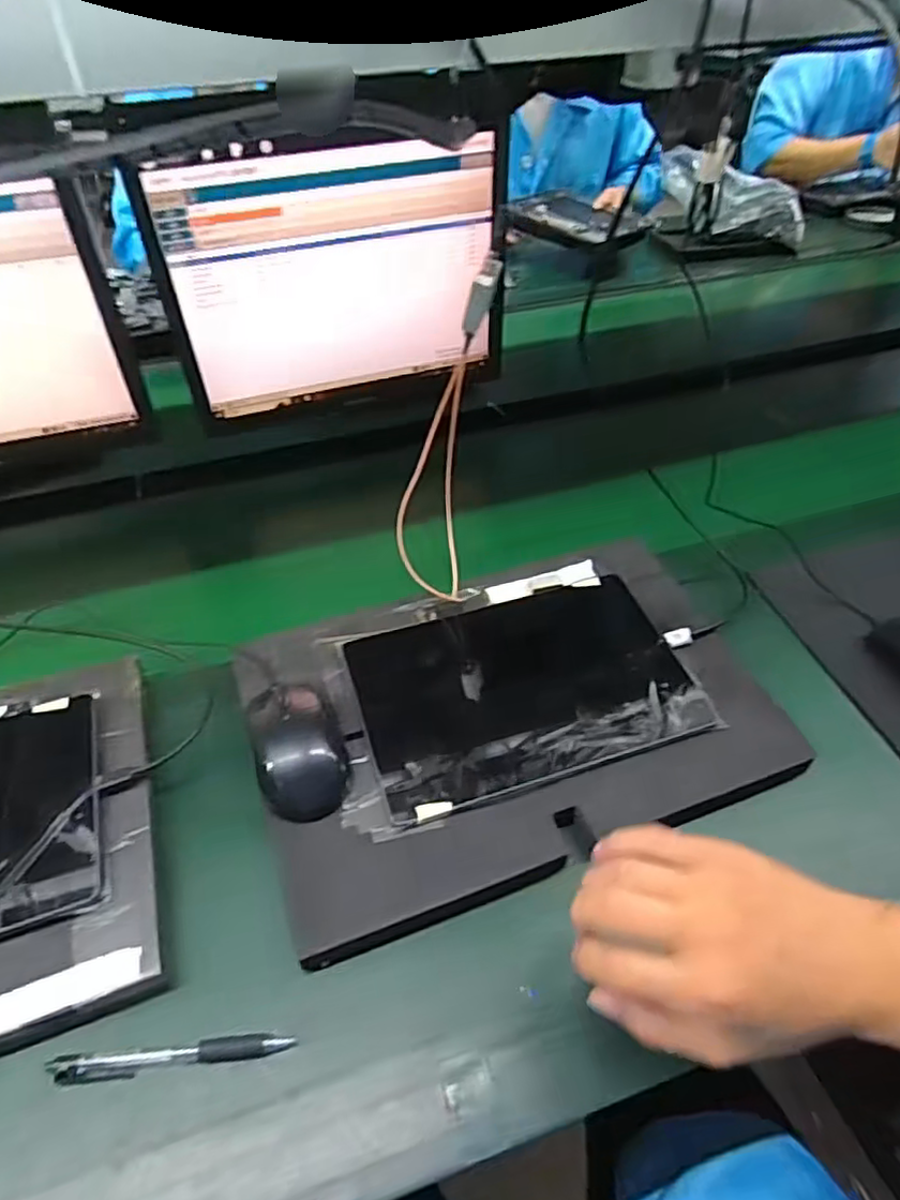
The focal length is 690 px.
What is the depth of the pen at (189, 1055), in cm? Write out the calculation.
Edges: (47, 1073), (296, 1042)
True span across the line of sight ≈ 14.6 cm
Span in pixels = √((296 - 47)² + (1073 - 1042)²) = 251 px
Depth = focal length · true span / span in pixels = 690 · 14.6 / 251 = 40.1 cm
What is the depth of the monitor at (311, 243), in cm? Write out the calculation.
Edges: (116, 170), (504, 170)
True span across the line of sight ≈ 41.8 cm
Span in pixels = 504 - 116 = 388 px
Depth = focal length · true span / span in pixels = 690 · 41.8 / 388 = 74.3 cm
